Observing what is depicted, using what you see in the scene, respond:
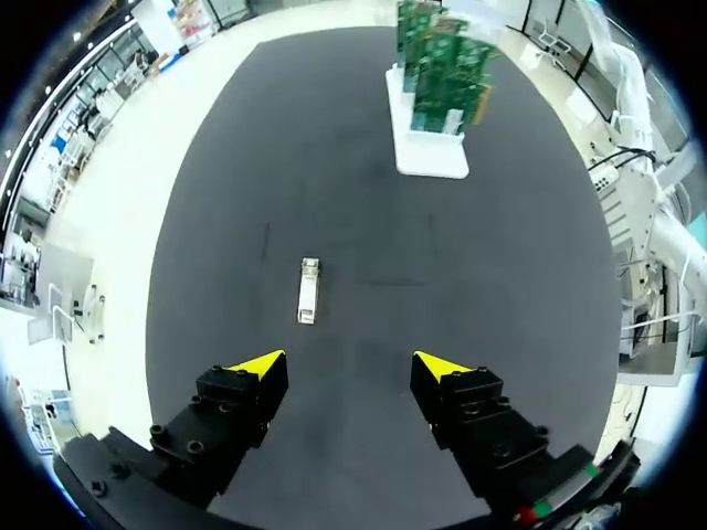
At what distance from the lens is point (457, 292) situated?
0.196 m

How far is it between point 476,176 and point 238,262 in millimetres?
276

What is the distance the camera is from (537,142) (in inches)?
9.23

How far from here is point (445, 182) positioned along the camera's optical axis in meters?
0.223

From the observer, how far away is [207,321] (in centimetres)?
20.4

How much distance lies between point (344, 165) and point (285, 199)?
0.073m

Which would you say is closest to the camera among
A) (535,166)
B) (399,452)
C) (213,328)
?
(399,452)

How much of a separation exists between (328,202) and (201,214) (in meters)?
0.164

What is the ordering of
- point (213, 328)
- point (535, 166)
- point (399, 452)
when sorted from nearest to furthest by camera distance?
point (399, 452), point (213, 328), point (535, 166)

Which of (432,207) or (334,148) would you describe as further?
(334,148)

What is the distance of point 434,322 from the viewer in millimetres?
191

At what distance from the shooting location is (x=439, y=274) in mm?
201

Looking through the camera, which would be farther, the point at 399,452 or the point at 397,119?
the point at 397,119

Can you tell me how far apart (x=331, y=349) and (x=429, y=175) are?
0.199m

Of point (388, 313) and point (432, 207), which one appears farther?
point (432, 207)

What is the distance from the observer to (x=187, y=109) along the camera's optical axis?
318 mm

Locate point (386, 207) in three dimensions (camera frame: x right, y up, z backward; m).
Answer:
(0.029, 0.060, -0.220)

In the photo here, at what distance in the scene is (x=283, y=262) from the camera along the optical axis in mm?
213

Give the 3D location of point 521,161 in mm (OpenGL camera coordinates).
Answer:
(221, 142, -226)

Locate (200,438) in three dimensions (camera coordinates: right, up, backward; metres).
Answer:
(-0.047, -0.052, -0.044)

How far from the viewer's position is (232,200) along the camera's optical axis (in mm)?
237

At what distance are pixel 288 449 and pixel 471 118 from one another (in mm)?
368

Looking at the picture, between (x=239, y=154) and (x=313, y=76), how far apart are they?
0.644 ft
